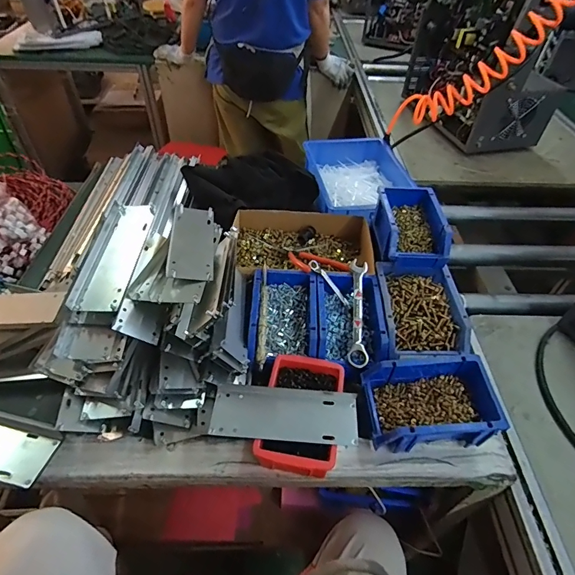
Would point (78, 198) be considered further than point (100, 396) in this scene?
Yes

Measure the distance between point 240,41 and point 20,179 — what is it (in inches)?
32.69

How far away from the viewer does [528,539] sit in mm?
481

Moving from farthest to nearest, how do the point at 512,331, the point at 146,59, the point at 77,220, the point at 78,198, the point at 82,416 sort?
1. the point at 146,59
2. the point at 78,198
3. the point at 77,220
4. the point at 512,331
5. the point at 82,416

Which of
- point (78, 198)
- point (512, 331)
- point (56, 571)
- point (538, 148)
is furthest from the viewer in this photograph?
point (538, 148)

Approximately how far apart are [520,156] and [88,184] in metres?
1.21

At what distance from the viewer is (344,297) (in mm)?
641

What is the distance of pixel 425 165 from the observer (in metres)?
1.10

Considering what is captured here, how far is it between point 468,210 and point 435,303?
0.48m

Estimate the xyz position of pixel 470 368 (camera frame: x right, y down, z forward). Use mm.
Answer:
(250, 111, 529)

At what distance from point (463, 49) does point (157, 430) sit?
1280 mm

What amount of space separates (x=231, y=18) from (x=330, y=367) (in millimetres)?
1253

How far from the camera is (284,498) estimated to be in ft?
2.54

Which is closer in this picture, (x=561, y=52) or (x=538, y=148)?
(x=538, y=148)

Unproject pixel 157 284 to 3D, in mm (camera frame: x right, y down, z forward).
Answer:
(-173, -4, 512)

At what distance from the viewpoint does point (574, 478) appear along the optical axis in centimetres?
53.7

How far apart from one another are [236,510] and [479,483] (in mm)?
480

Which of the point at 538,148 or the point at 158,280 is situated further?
the point at 538,148

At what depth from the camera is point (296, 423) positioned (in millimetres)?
478

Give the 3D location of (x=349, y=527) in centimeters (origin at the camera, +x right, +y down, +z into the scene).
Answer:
(9.9, 38.6, 62.3)

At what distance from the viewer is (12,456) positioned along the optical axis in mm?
454

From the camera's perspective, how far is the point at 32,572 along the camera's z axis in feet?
1.28

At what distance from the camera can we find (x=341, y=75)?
1594 millimetres
